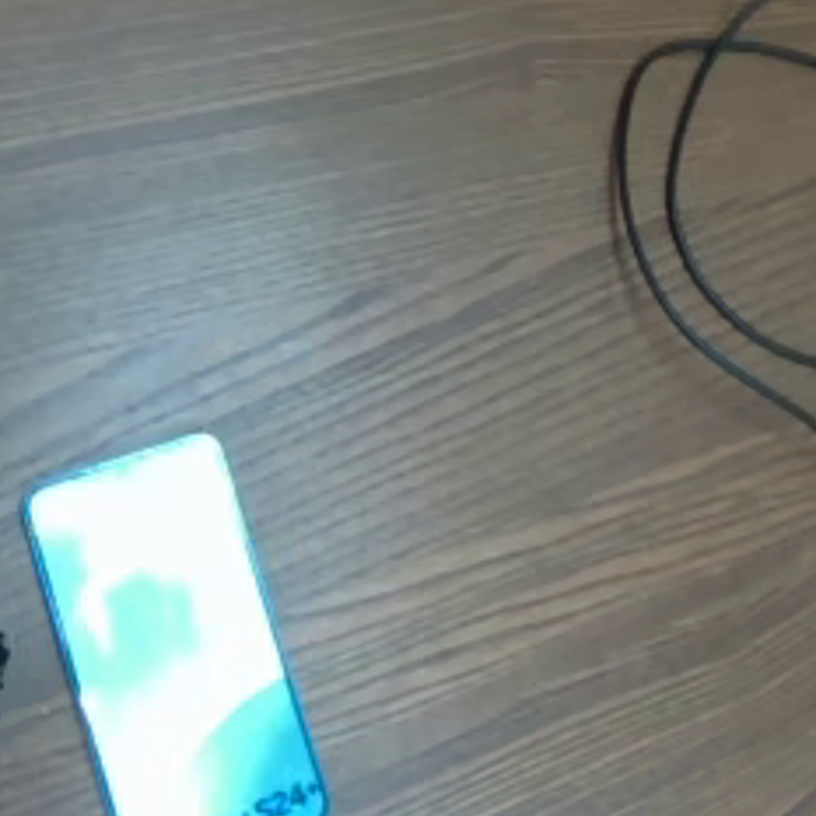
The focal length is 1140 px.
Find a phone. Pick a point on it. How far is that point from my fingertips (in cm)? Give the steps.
Where the fingertips would meet: at (528, 649), depth ≈ 9.5 cm
Phone: at (204, 758), depth ≈ 43.1 cm
Ahead = object depth − fingertip depth = 43.1 − 9.5 = 33.6 cm
Right of the fingertips ≈ -12.7 cm
Down from the fingertips ≈ 16.1 cm
Straight-line distance = √(ahead² + right² + down²) = √(33.6² + (-12.7)² + 16.1²) = 39.4 cm
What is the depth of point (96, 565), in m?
0.433
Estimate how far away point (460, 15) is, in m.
0.572
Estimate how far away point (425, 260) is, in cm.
53.0
